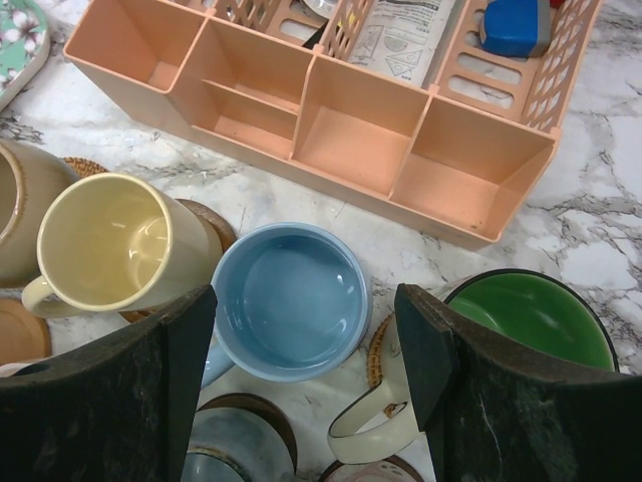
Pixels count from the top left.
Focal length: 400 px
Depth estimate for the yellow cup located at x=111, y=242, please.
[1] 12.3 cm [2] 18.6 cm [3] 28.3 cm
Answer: 3
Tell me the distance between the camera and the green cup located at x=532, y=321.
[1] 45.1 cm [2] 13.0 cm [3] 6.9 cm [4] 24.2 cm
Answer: 4
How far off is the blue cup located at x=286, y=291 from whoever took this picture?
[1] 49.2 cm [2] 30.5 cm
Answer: 2
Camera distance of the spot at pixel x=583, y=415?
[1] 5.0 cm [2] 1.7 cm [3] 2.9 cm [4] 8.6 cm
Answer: 1
